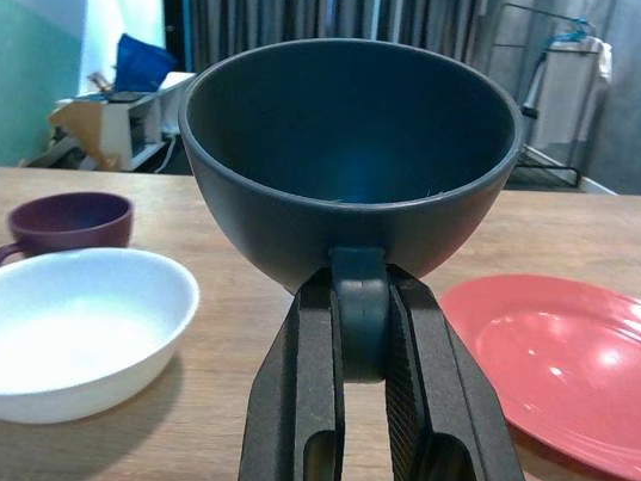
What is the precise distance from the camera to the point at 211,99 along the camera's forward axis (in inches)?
5.43

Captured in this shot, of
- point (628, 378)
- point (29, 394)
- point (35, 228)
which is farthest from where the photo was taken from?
point (35, 228)

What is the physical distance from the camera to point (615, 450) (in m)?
0.25

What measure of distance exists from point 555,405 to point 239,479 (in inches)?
10.68

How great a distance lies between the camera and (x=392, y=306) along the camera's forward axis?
0.09 m

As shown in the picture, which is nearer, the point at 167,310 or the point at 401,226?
the point at 401,226

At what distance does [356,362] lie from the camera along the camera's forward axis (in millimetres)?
92

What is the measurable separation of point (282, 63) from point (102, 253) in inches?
10.01

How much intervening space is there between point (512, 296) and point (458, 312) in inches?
2.09

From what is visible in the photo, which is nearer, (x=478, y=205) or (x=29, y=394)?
(x=478, y=205)

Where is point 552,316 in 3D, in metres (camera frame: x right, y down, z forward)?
(0.171, 0.056, 0.366)

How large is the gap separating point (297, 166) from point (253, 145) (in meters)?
0.02

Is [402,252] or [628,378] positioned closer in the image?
[402,252]

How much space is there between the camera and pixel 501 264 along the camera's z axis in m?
0.47

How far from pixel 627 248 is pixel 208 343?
0.45 m

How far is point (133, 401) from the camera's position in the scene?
27.2cm

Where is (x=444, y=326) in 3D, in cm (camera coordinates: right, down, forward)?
(2.0, 1.4, 8.1)

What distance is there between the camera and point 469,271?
0.45 metres

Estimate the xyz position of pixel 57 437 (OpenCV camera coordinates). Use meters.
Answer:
(-0.137, 0.102, 0.247)

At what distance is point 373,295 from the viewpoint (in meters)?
0.09

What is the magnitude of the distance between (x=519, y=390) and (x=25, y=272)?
1.085 ft

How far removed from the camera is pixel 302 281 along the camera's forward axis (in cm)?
12.0

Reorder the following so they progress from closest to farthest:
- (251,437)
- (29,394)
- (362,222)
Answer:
(251,437)
(362,222)
(29,394)
